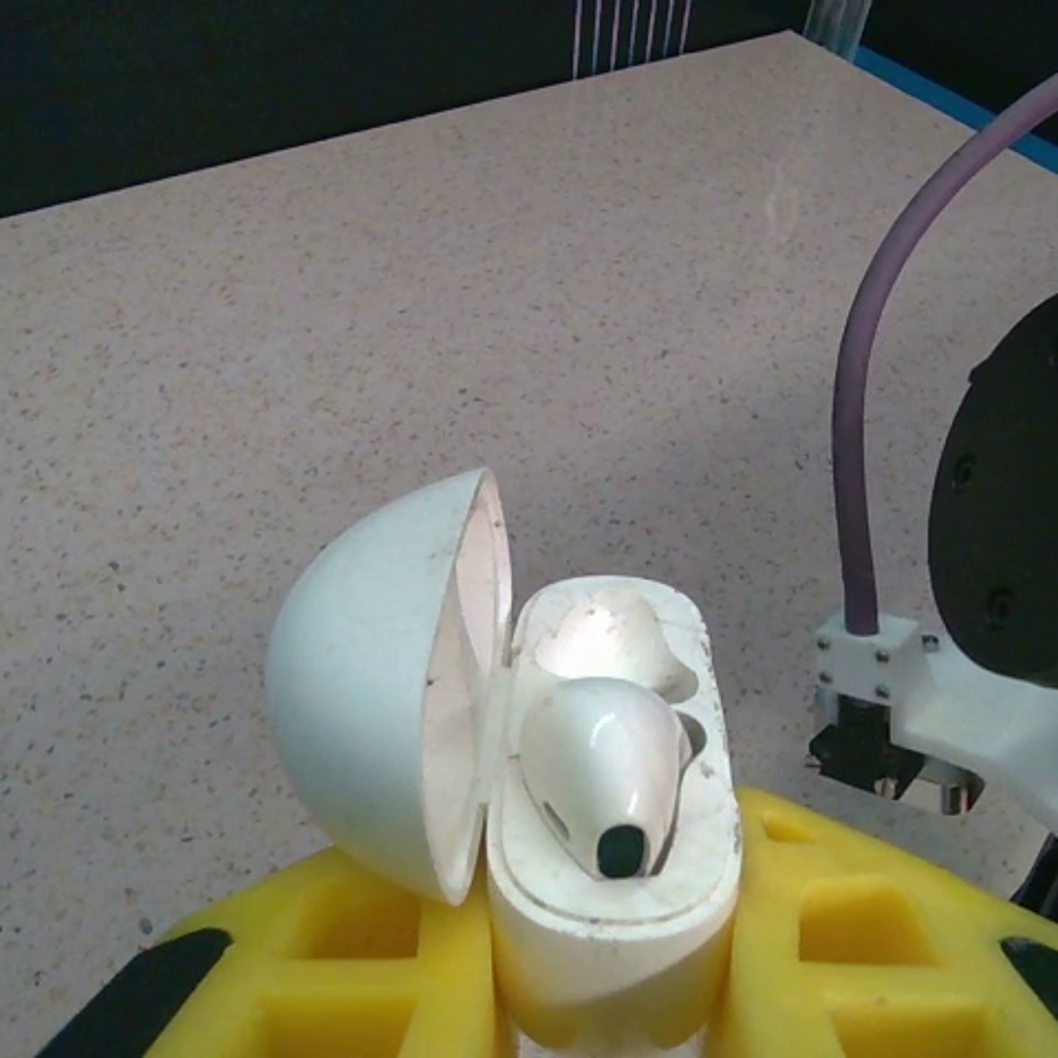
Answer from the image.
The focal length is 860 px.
The width of the charging case at (406, 682) is 4.7 centimetres.
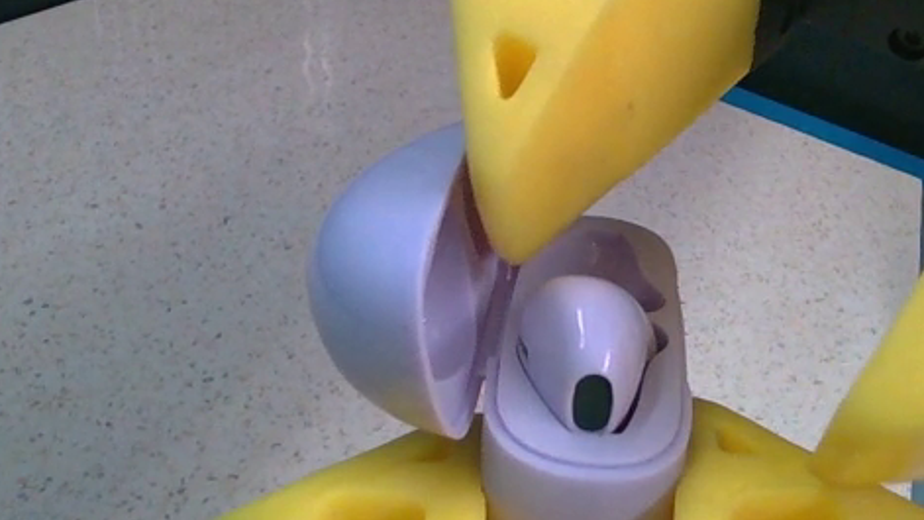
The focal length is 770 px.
The width of the seated purple earbud at (587, 336) is 1.3 centimetres.
